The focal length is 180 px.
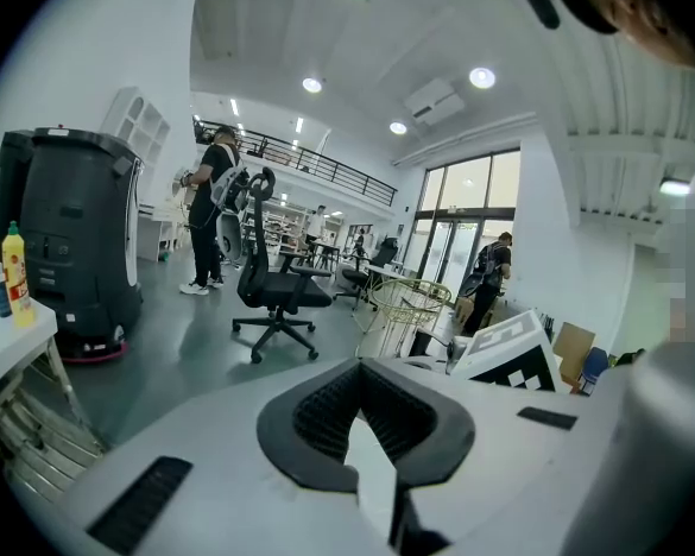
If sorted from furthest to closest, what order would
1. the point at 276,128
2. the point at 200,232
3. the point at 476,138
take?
the point at 276,128
the point at 476,138
the point at 200,232

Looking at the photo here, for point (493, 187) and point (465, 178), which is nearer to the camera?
point (493, 187)

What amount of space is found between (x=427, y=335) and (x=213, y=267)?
2076mm

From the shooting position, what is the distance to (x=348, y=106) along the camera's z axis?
164.37 inches

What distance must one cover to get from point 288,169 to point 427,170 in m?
4.495

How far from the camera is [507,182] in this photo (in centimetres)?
286.2

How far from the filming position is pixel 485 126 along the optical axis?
266.1 centimetres

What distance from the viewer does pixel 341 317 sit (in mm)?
1977

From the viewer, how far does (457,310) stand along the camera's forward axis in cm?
296.7

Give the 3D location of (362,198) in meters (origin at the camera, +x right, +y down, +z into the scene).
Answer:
(0.494, -2.584, 5.523)

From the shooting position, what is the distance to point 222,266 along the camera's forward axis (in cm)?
246.2

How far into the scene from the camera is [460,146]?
3.677 m

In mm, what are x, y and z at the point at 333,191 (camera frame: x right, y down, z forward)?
(-458, -2691, 5246)

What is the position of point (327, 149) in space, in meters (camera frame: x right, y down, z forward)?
(-0.698, -4.262, 5.130)

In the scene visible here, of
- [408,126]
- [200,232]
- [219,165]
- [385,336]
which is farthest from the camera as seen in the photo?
[408,126]

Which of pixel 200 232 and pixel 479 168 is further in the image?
pixel 479 168

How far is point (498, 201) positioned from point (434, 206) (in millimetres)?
2002

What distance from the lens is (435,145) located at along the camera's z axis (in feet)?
13.084

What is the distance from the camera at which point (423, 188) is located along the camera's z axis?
5.261 metres

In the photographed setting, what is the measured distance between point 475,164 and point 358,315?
16.531 feet

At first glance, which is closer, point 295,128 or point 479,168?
point 479,168

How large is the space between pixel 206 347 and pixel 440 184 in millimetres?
6270

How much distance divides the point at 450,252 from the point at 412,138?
13.429 ft
